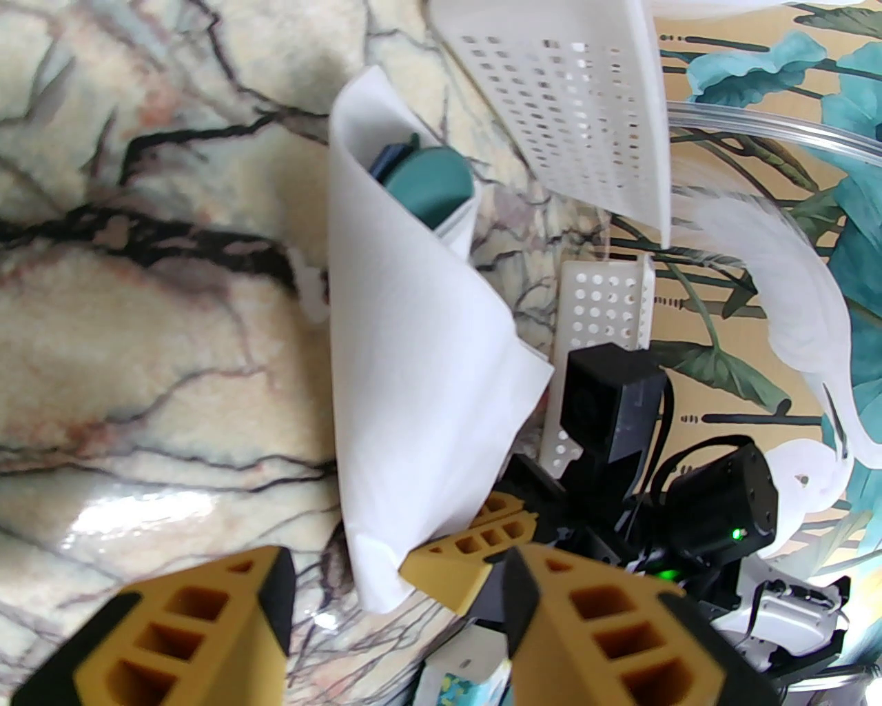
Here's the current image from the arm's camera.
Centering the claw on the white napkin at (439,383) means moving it 19 mm right and 8 mm up.
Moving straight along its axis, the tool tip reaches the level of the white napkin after 55 mm.
